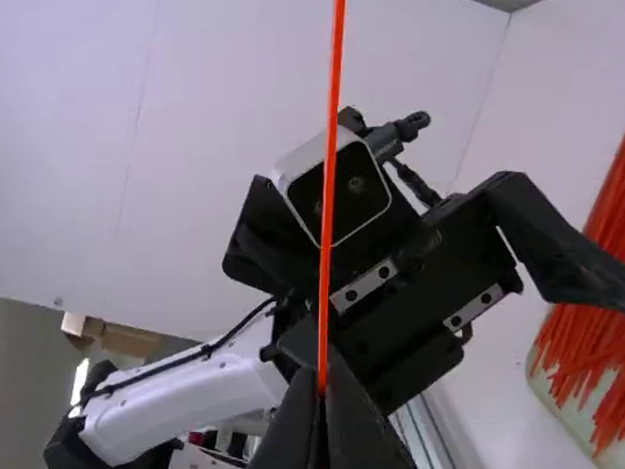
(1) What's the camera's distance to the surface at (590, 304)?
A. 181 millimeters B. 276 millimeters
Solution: A
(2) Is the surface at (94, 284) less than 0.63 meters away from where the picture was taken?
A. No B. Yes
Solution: A
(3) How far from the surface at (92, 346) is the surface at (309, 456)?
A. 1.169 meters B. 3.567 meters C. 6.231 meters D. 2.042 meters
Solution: B
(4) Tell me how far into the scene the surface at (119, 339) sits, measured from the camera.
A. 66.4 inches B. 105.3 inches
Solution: B
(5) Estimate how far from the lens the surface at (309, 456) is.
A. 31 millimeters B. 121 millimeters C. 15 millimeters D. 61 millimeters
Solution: D
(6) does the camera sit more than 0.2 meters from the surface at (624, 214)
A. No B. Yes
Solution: B
